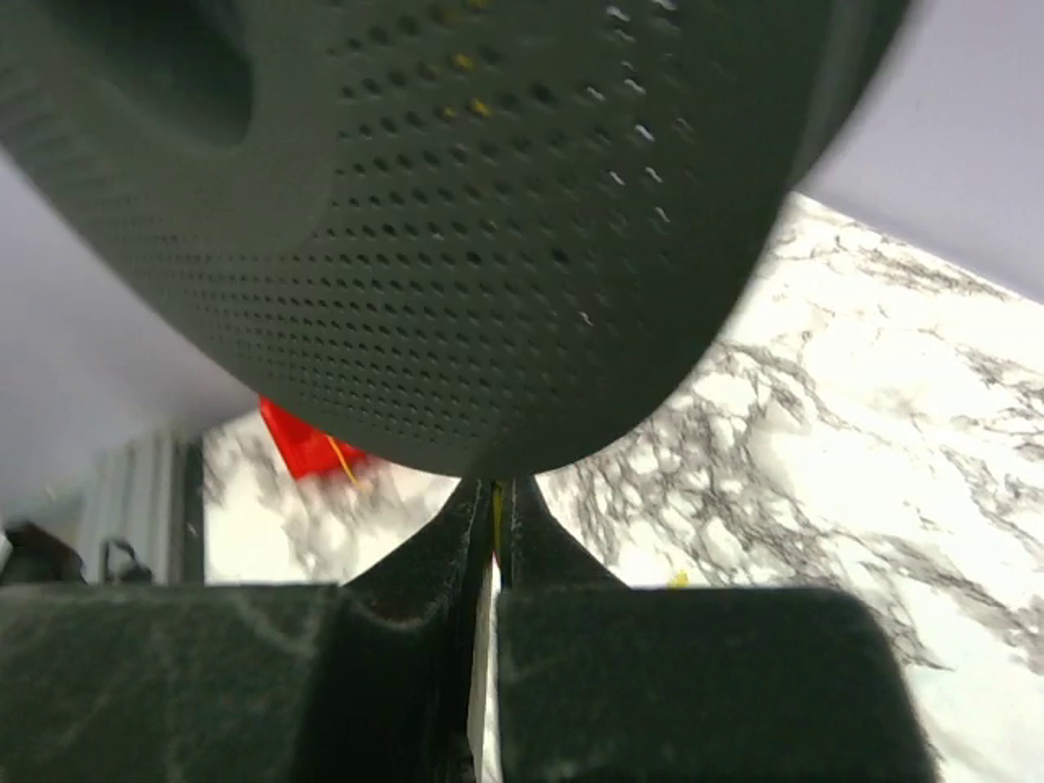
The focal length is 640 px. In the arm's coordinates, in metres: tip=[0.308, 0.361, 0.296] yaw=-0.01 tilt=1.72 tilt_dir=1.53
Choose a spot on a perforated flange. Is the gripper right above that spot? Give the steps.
Perforated flange: at (490, 212)
Going straight down, the gripper lands: below the image
Error right in the image ≈ 0.017 m
Error up in the image ≈ -0.022 m (as if seen from straight overhead; perspective puts the point's pixel above the landing spot)
Image right, in the arm's axes = (cos(yaw), sin(yaw)) = (cos(-0.01), sin(-0.01)) = (1.000, -0.010)
Image up, in the arm's axes = (-sin(yaw), cos(yaw)) = (0.010, 1.000)
Move = error right × image right + error up × image up = 0.017 × (1.000, -0.010) + (-0.022) × (0.010, 1.000) = (0.017, -0.022) m
Goal = tip + move = (0.308, 0.361) + (0.017, -0.022) = (0.325, 0.339) m
Distance to move = √(0.017² + (-0.022)²) = 0.028 m
Lined up (within 0.02 m)? 0.028 ≥ 0.02, so no
